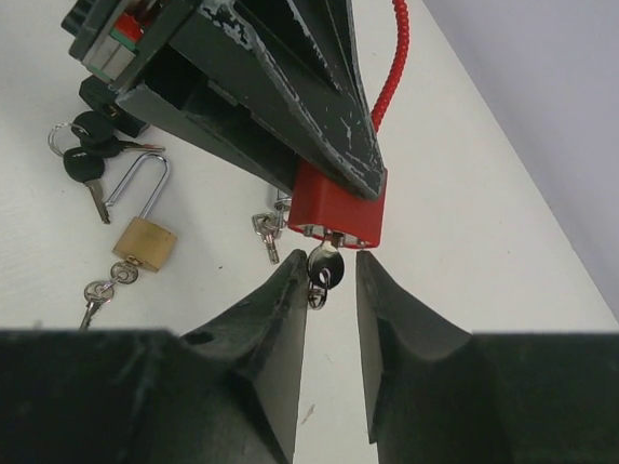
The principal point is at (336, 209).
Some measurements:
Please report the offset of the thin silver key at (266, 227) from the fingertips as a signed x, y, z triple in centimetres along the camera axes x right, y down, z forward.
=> (-5.3, -0.4, 17.5)
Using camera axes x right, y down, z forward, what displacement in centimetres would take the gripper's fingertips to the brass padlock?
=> (-11.8, 0.5, 11.4)
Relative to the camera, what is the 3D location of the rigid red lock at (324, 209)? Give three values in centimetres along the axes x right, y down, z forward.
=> (-0.4, 0.0, 13.5)
